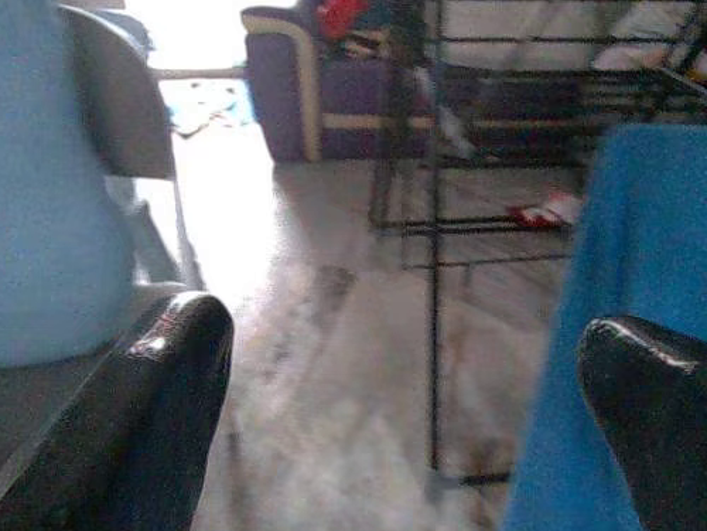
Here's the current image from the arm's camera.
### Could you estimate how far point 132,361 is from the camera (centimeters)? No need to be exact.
I'd say 7 centimeters.

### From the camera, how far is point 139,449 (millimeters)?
Around 64 millimeters.

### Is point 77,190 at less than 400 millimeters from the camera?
No

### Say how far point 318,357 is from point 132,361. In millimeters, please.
roughly 1194 millimeters

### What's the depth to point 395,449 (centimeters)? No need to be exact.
Somewhere near 105 centimeters.

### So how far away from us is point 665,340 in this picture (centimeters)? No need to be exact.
The depth is 8 centimeters.

